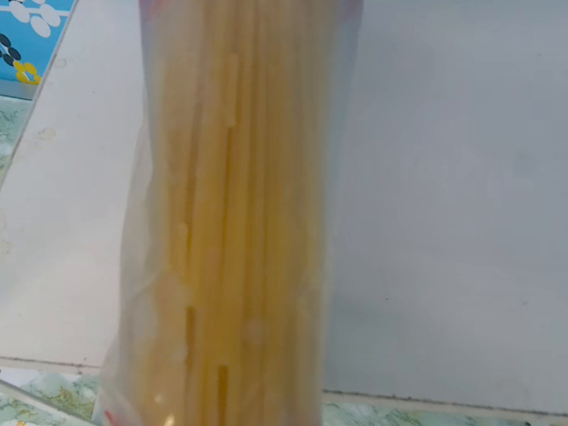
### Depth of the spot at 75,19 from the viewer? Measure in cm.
Looks like 21.5 cm.

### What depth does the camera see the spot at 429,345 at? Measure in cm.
Estimated at 13.2 cm.

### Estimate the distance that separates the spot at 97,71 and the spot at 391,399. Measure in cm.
About 18.2 cm, straight-line.

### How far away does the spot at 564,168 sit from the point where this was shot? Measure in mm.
Looks like 171 mm.

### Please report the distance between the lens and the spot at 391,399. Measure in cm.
12.3 cm or so.

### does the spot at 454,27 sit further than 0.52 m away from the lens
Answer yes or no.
No.

